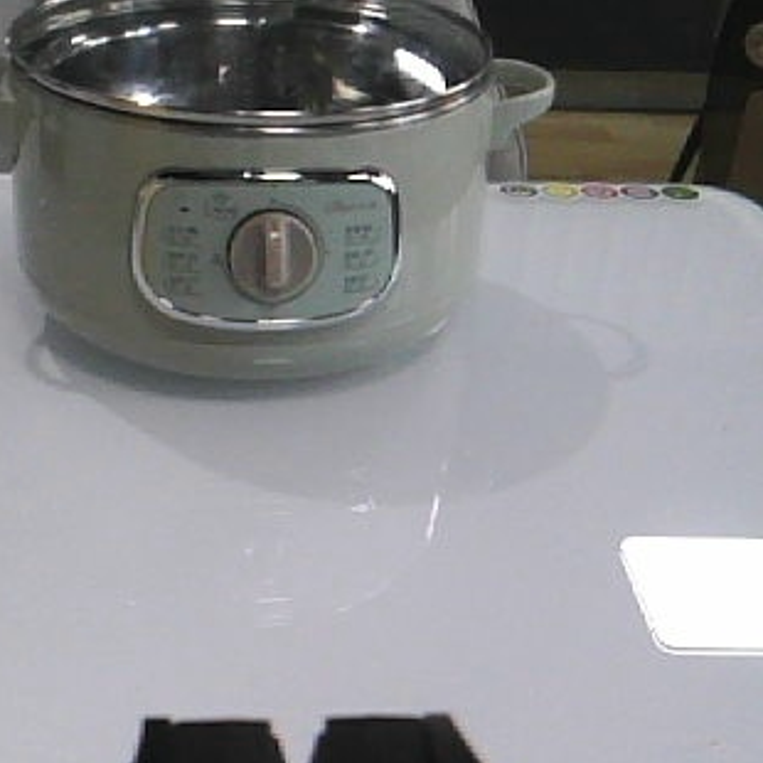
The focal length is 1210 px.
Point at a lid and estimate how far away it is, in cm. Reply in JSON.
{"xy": [262, 43], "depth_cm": 56.6}
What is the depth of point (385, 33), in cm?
58.8
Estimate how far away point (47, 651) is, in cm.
44.8
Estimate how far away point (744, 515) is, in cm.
53.3
